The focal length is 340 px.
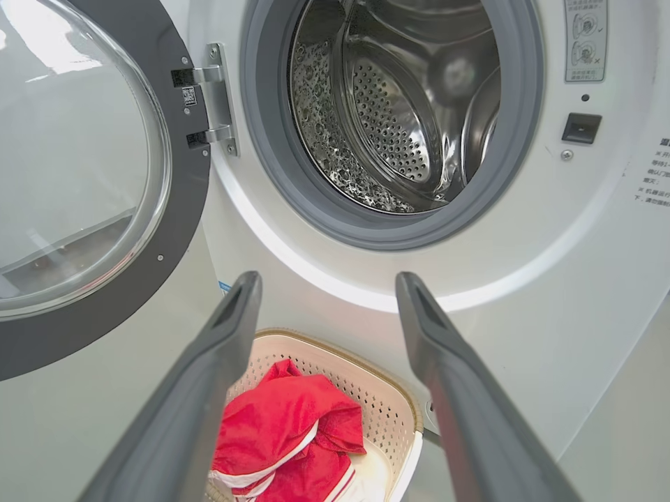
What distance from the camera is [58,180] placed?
1.077ft

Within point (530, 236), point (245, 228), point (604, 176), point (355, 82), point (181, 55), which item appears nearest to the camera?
point (604, 176)

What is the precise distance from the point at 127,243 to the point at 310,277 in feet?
0.753

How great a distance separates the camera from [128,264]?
1.277ft

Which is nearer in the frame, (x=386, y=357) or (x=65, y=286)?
(x=65, y=286)

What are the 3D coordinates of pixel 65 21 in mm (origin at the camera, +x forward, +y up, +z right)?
(301, 211, -246)

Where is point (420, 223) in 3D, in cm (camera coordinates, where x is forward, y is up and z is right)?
(36.4, 2.8, 8.9)

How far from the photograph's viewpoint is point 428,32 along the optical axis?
2.094 feet

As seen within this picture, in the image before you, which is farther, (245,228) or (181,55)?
(245,228)

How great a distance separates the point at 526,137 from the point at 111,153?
1.311ft

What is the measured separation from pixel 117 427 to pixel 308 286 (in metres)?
0.396

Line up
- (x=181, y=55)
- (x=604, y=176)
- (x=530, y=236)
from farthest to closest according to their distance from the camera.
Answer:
(x=181, y=55), (x=530, y=236), (x=604, y=176)

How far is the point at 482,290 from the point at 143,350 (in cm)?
64.2

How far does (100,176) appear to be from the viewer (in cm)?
35.4

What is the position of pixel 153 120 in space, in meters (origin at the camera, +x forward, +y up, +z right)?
(0.379, 0.147, -0.204)

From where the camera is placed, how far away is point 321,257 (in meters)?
0.461

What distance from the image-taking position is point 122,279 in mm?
387

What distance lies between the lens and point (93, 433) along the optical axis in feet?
1.637

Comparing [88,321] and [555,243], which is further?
[88,321]

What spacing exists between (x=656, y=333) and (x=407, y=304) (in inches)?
34.14

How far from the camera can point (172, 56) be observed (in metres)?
0.381

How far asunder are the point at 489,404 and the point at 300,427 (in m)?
0.388

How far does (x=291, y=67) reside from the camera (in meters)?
0.461
